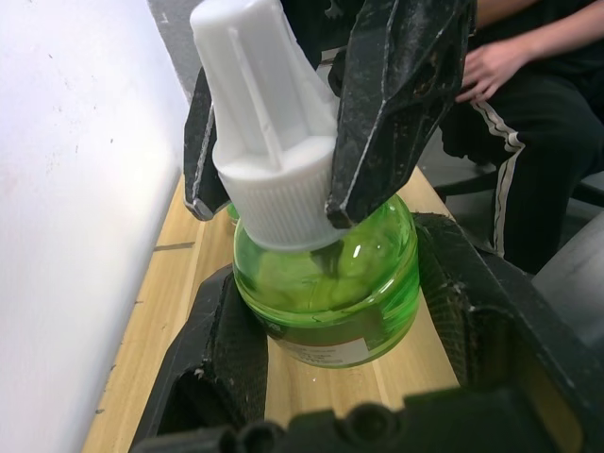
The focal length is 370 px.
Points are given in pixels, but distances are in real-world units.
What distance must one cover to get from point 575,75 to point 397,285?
1057mm

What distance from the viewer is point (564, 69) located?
84.6 cm

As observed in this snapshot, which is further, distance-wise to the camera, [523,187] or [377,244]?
[523,187]

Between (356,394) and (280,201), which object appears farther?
(356,394)

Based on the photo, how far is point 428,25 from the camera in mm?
63

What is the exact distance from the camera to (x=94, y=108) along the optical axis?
0.36m

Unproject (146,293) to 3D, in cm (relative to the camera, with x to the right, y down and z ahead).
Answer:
(-14.6, 6.0, 34.8)

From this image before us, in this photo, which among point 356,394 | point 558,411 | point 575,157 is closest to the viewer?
point 558,411

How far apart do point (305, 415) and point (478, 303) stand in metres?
0.03

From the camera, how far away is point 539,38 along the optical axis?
31.89 inches

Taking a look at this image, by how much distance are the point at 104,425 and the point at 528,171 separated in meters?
0.93

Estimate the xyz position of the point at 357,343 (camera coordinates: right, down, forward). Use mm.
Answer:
(11, 23, 77)

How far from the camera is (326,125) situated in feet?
0.20

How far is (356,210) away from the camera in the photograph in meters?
0.06

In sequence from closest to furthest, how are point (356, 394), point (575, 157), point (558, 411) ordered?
point (558, 411), point (356, 394), point (575, 157)

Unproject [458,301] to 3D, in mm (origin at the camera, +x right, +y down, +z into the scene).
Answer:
(26, 12, 63)

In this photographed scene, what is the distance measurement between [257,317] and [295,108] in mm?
47

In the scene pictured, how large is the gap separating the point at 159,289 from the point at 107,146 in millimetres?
156

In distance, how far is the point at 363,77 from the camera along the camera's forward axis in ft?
0.20

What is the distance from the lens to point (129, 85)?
44.3 centimetres

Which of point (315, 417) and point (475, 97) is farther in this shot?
point (475, 97)

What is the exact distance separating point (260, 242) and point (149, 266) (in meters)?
0.34

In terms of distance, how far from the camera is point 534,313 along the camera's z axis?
61mm
